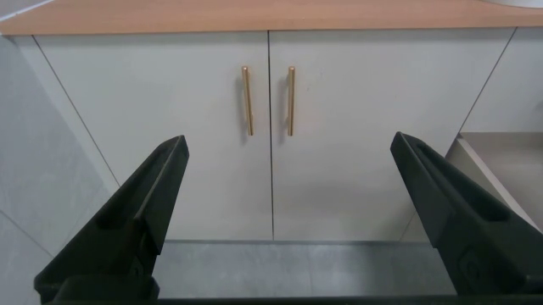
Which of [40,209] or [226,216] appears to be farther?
[226,216]

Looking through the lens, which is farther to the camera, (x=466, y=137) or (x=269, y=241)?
(x=269, y=241)

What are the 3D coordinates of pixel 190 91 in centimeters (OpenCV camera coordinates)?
(-14.8, -12.3, 51.1)

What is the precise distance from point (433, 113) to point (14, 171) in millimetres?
777

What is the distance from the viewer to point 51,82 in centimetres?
50.4

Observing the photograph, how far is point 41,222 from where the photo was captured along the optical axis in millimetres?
516

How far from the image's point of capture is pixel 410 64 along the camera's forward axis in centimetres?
46.9

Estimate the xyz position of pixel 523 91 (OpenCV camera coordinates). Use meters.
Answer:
(0.481, -0.127, 0.507)

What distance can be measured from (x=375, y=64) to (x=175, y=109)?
383mm

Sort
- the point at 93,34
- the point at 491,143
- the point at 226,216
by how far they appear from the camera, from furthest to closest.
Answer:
the point at 226,216
the point at 491,143
the point at 93,34

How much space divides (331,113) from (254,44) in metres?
0.20

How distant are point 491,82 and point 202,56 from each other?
0.53 m

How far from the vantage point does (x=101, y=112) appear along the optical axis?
0.55m

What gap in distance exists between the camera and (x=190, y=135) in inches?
23.04

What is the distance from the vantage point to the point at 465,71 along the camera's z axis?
0.48 metres

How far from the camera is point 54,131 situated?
542 mm

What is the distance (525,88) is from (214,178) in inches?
26.34

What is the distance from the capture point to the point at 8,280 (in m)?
0.45

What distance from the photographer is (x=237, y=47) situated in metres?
0.45

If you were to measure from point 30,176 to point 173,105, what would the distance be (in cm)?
28.5

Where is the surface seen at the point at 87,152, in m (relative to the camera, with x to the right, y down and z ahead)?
(-0.422, -0.013, 0.631)

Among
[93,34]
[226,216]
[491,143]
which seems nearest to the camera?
[93,34]

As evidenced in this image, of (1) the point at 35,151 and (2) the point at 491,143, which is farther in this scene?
(2) the point at 491,143
